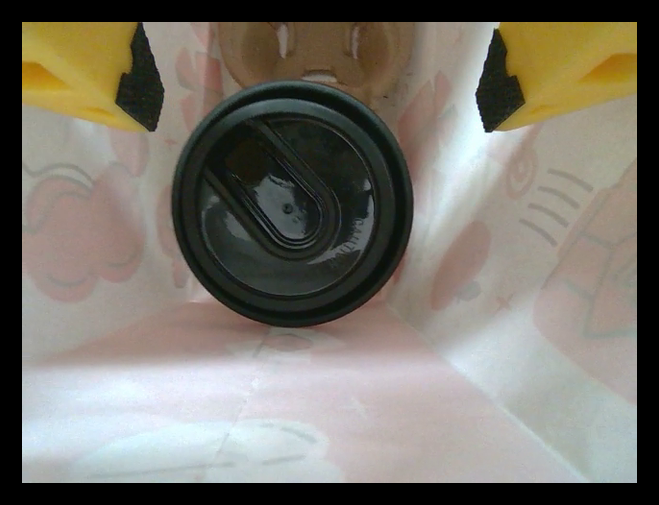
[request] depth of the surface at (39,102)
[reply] About 73 millimeters
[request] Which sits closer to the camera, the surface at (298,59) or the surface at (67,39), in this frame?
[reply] The surface at (67,39)
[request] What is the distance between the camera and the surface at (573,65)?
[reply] About 63 millimeters
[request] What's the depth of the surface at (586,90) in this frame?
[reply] About 72 millimeters
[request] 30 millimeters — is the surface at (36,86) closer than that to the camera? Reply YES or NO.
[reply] NO
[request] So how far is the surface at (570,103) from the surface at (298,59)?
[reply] About 170 millimeters
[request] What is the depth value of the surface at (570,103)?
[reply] About 76 millimeters
